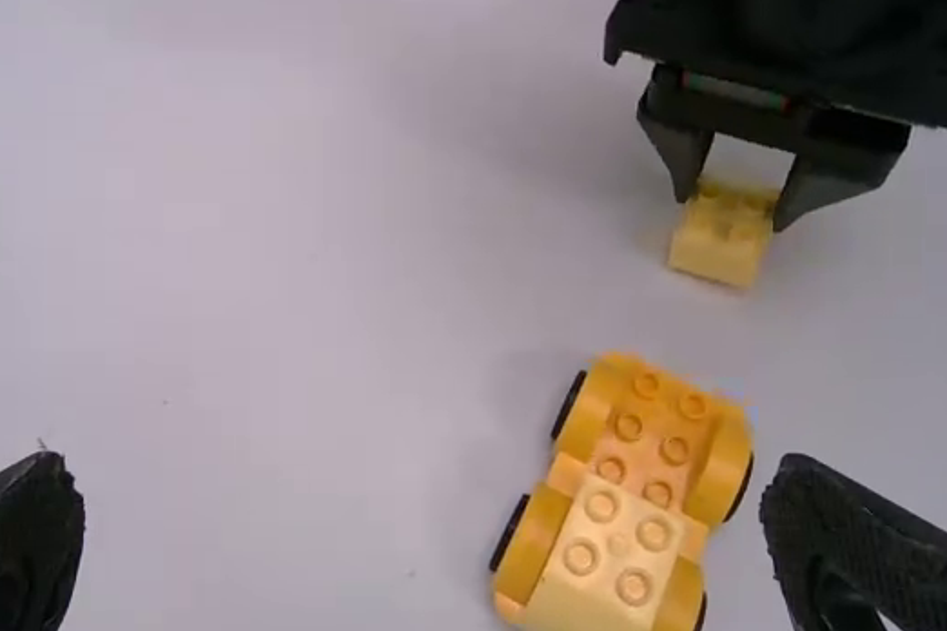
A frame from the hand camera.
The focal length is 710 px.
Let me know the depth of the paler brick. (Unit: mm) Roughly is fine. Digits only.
198
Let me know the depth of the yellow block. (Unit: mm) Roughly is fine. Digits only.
268
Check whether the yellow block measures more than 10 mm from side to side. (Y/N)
Y
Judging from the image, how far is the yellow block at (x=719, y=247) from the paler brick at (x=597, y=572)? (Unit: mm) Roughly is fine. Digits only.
131
